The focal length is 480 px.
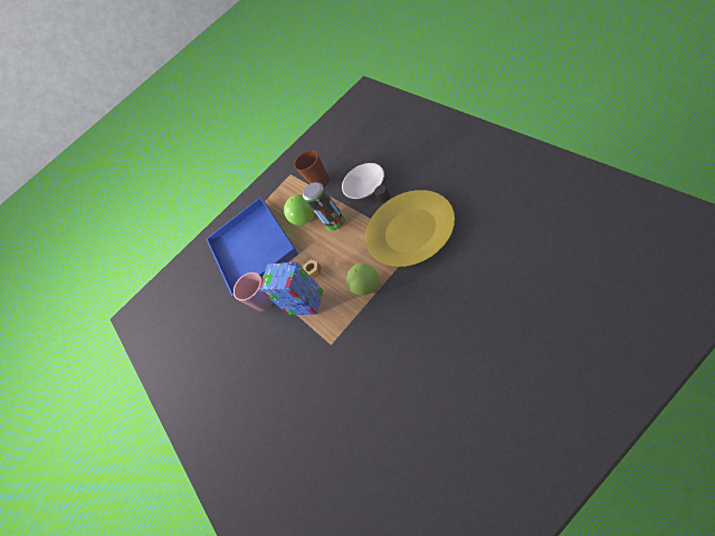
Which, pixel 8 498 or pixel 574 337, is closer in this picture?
pixel 574 337

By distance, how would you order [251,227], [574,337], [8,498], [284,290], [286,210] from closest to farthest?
[574,337] < [284,290] < [286,210] < [251,227] < [8,498]

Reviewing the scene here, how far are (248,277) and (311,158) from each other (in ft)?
1.249

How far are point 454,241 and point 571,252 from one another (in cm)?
24.0

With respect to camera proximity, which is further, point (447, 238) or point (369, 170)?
point (369, 170)

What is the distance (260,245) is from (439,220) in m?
0.499

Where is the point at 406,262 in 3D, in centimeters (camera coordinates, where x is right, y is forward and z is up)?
(10.7, 106.6, 1.1)

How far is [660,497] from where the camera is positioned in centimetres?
123.2

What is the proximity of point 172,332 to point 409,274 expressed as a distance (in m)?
0.658

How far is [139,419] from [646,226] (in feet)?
6.687

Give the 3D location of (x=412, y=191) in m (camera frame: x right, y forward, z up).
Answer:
(0.134, 1.168, 0.185)

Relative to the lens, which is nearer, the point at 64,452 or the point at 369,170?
the point at 369,170

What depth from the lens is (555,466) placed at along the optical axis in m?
0.759

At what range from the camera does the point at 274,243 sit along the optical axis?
1.292 m

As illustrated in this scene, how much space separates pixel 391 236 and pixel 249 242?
1.399 ft

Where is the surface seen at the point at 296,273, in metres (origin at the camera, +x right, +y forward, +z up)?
(-0.131, 1.043, -0.011)

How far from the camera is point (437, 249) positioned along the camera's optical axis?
1049mm

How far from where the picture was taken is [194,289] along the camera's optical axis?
4.367 ft

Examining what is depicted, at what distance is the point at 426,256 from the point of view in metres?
1.053

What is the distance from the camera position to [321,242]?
1227mm

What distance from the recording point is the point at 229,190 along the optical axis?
2718 millimetres

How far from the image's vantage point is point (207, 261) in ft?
4.504

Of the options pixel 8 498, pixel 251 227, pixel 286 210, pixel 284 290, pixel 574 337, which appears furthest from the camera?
pixel 8 498
